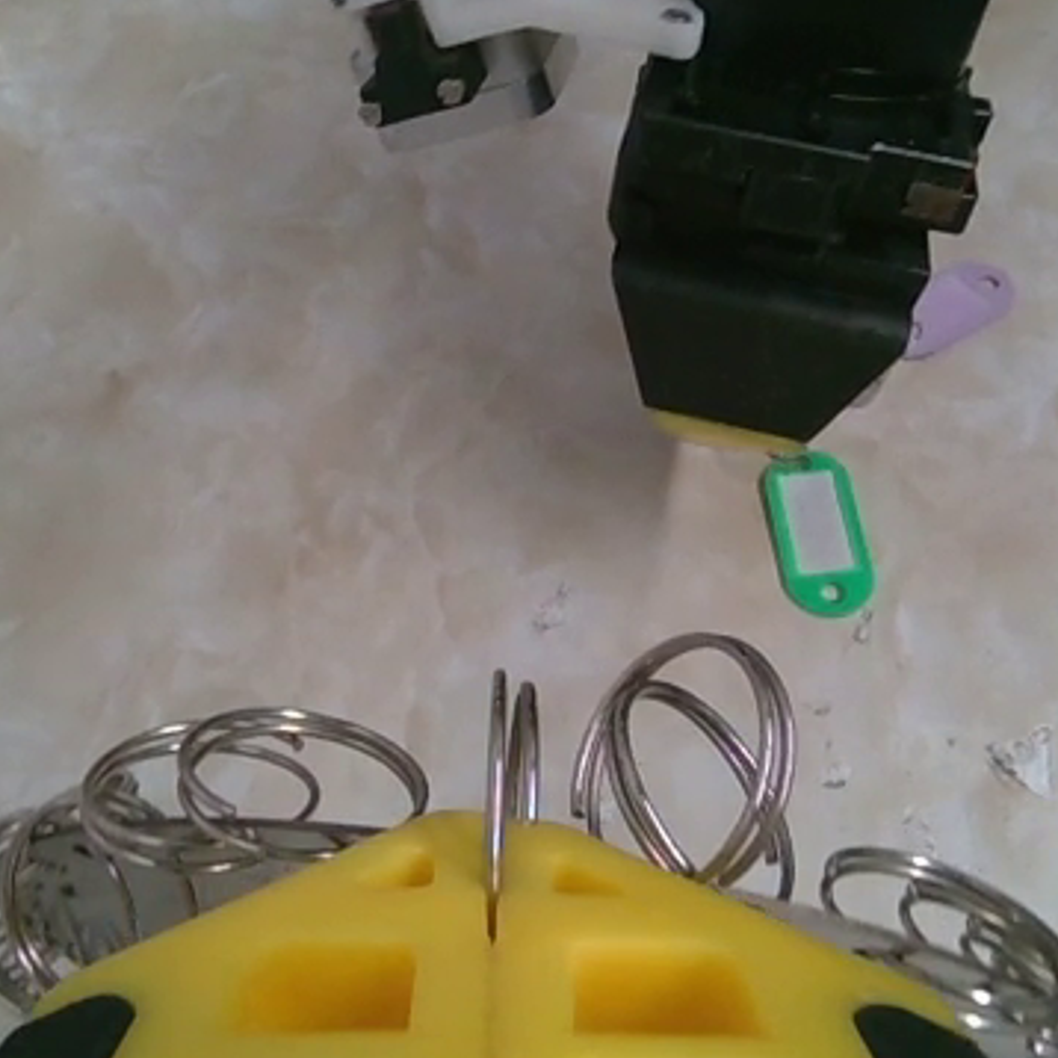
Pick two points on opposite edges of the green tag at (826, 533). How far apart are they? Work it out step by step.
Actual size ≈ 2.3 cm
Edges: (774, 547), (860, 525)
Size in pixels = √((860 - 774)² + (547 - 525)²) = 89 px
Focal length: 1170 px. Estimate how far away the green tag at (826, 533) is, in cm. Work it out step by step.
Distance from the camera = focal length · actual size / size in pixels = 1170 · 2.3 / 89 = 30.2 cm
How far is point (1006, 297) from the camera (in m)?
0.342
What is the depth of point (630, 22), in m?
0.217
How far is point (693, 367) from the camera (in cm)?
24.1
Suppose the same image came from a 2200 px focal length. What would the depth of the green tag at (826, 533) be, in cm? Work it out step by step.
Distance from the camera = focal length · actual size / size in pixels = 2200 · 2.3 / 89 = 56.9 cm
